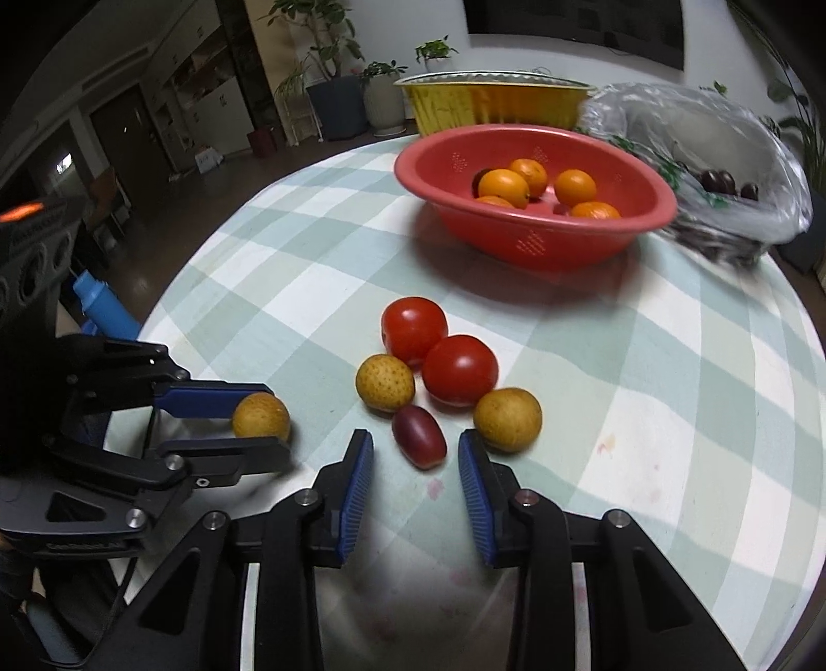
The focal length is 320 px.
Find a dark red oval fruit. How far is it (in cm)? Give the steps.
Pixel: (418, 436)
Opposite edges: (403, 407), (435, 467)
Apparent size = √((435 − 403)² + (467 − 407)²) = 68 px
True size ≈ 2.7 cm
Distance from the camera = focal length × true size / apparent size = 320 × 2.7 / 68 = 12.7 cm
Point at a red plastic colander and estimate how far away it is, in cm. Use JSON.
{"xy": [537, 238], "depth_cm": 14.4}
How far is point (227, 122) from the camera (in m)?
2.226
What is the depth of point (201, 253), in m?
0.281
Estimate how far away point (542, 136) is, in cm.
21.5
